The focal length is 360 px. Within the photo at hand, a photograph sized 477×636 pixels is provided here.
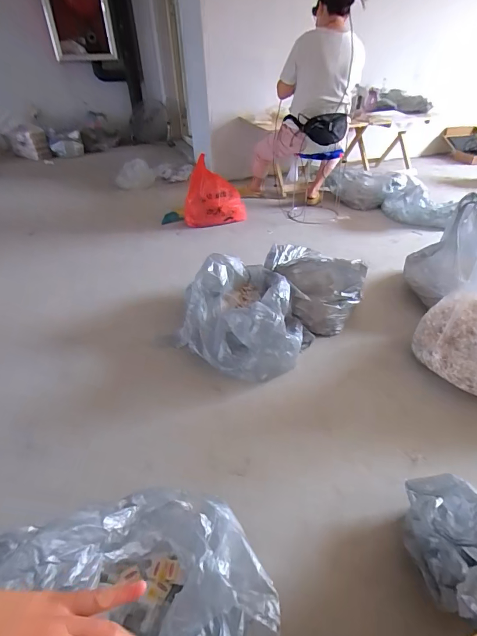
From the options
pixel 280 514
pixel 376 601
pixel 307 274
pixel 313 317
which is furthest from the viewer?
pixel 307 274

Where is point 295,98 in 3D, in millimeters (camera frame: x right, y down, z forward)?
(297, -1152, 1891)

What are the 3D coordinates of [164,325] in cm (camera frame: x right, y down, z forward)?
(-31.5, 3.4, 153.9)

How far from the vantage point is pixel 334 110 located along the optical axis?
191.2 cm

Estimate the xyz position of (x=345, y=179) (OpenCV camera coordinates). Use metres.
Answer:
(0.770, -1.002, 2.599)

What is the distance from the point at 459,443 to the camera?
100.8 cm

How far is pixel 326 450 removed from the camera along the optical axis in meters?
1.019

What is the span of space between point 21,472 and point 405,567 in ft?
3.368

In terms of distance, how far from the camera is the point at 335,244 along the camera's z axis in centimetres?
212.9

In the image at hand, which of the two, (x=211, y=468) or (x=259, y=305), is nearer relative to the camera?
(x=211, y=468)

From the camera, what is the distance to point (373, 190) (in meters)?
2.406

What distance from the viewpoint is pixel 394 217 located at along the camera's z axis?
2.269 m

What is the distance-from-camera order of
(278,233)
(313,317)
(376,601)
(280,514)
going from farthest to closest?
(278,233) → (313,317) → (280,514) → (376,601)

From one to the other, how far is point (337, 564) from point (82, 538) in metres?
0.555

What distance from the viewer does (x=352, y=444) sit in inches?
40.53

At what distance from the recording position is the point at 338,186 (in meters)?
2.554

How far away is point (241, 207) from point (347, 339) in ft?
4.277

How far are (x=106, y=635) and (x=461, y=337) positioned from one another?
1.227 meters

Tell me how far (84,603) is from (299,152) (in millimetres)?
2207

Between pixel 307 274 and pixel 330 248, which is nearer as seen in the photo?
pixel 307 274

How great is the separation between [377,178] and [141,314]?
186.6cm

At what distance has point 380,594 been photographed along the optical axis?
746 millimetres

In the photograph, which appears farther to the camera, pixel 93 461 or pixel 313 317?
pixel 313 317
